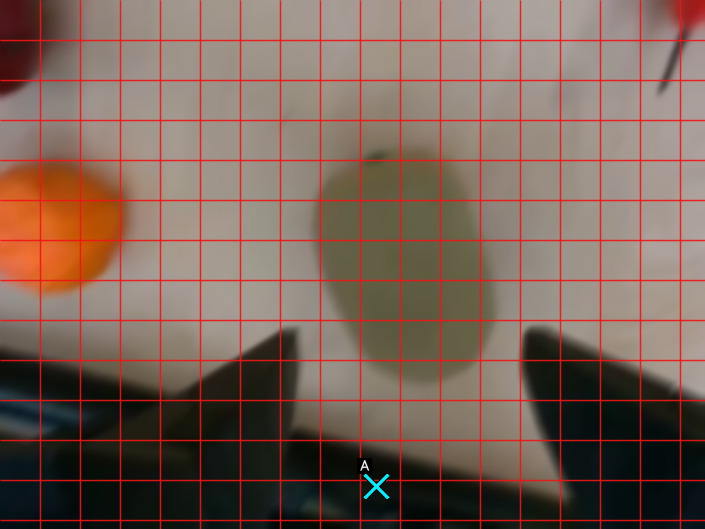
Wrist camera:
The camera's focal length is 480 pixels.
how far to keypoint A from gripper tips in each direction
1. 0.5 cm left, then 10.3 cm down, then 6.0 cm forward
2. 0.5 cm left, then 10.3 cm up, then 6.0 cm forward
1.
